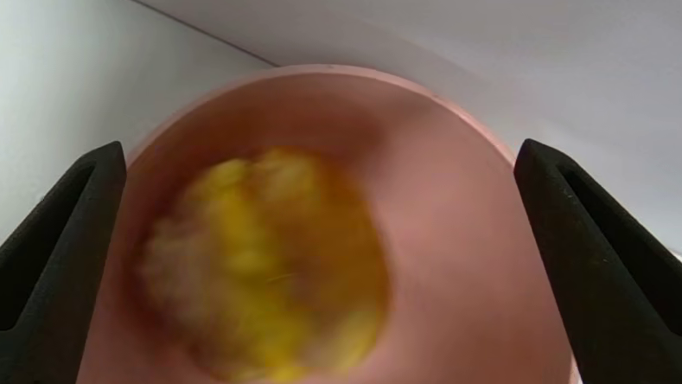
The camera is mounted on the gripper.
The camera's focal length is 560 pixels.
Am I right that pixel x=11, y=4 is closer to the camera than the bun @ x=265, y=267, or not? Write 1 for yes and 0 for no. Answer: 0
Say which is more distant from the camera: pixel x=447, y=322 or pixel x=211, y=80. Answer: pixel x=211, y=80
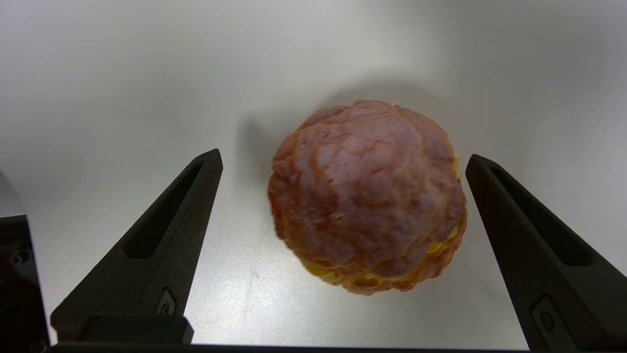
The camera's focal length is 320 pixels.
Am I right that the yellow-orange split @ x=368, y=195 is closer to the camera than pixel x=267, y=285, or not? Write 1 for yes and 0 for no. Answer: 1
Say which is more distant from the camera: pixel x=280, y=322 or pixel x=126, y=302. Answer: pixel x=280, y=322
